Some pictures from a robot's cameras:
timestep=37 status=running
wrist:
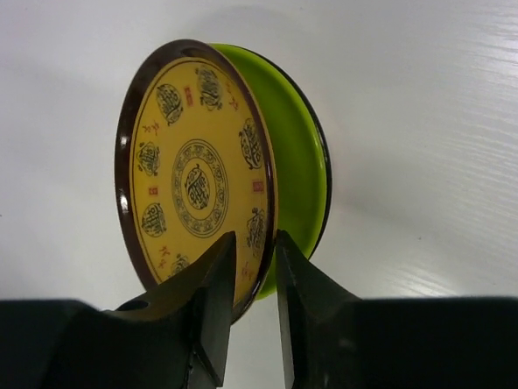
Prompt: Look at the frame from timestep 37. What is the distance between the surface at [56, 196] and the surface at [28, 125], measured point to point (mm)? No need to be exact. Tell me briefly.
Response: 73 mm

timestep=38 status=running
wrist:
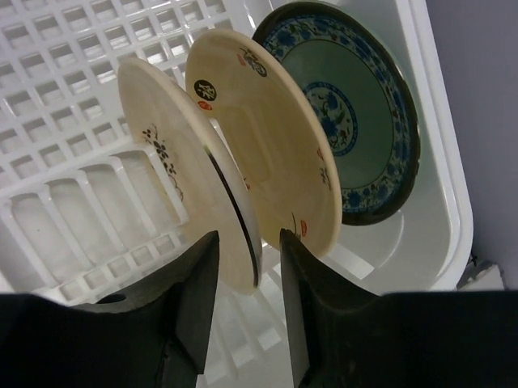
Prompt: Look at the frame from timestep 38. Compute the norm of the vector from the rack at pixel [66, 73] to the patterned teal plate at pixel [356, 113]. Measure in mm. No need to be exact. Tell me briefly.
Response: Close to 210 mm.

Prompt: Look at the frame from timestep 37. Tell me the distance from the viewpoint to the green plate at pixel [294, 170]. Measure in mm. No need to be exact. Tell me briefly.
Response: Close to 176 mm.

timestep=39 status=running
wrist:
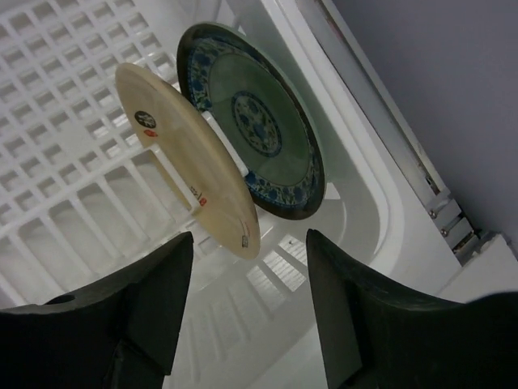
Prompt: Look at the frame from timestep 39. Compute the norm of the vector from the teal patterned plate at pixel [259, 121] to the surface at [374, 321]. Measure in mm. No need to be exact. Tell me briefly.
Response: Estimated: 184 mm.

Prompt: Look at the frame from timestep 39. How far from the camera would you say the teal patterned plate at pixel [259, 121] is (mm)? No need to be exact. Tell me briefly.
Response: Depth: 228 mm.

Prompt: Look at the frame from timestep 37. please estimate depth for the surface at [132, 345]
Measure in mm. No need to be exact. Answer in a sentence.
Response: Its depth is about 48 mm.

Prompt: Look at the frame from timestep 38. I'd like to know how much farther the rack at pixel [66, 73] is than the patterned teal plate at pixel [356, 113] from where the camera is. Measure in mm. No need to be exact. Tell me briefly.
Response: By about 35 mm.

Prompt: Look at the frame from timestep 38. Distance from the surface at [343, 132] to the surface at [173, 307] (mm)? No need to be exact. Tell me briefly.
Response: Straight line: 173 mm.

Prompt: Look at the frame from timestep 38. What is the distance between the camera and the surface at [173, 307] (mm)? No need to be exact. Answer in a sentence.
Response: It's 75 mm away.

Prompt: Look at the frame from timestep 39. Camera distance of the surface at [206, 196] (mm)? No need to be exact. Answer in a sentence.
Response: It's about 258 mm away.

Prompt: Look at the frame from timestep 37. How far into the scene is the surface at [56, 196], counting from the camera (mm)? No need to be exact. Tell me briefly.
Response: 326 mm.

